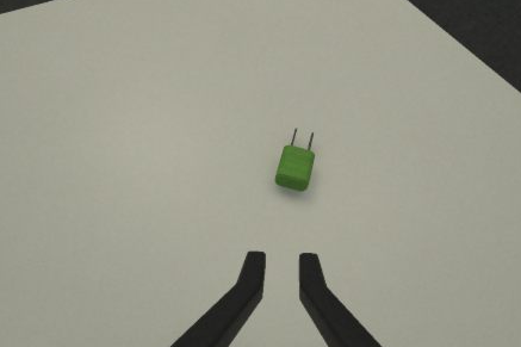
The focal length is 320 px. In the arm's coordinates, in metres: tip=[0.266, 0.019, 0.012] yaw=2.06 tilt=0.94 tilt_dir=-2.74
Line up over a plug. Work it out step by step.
Plug: pixel (295, 166)
Going straight down, the gripper lands at: (266, 289)
Offset right in the picture ~ 0.013 m
Offset up in the picture ~ 0.076 m
Picture right, in the arm's axes = (cos(yaw), sin(yaw)) = (cos(2.06), sin(2.06)) = (-0.470, 0.883)
Picture up, in the arm's axes = (-sin(yaw), cos(yaw)) = (-0.883, -0.470)
Move = offset right * picture right + offset up * picture up = 0.013 * (-0.470, 0.883) + 0.076 * (-0.883, -0.470) = (-0.073, -0.024) m
New position = tip + move = (0.266, 0.019) + (-0.073, -0.024) = (0.193, -0.005) m
Length of the move = sqrt((-0.073)**2 + (-0.024)**2) = 0.077 m
Lined up before the move (within 0.02 m)? 0.077 >= 0.02, so no
